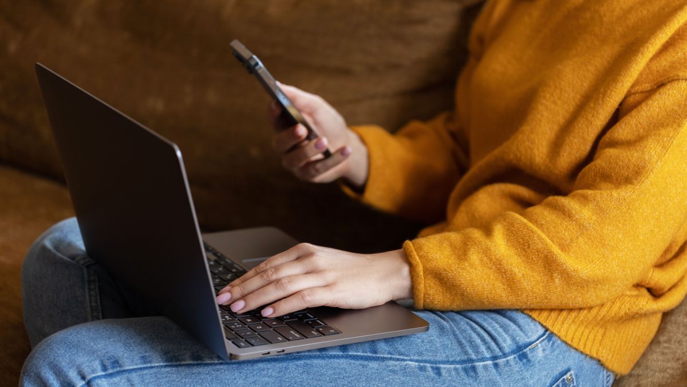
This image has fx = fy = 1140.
Measured from the camera, the blue jeans near column 169, row 355 is 907 millimetres away.
The laptop keyboard near column 253, row 319 has a depth from the camera of 940 millimetres.
The estimated distance from the smartphone near column 273, row 90 to the blue jeans near column 169, row 355 is 306 millimetres.
Of the smartphone near column 273, row 90 and the laptop near column 173, row 239, the one nearer the lens is the laptop.
Depth-wise, of the point at column 514, row 14 and the point at column 618, row 43, the nearer is the point at column 618, row 43.
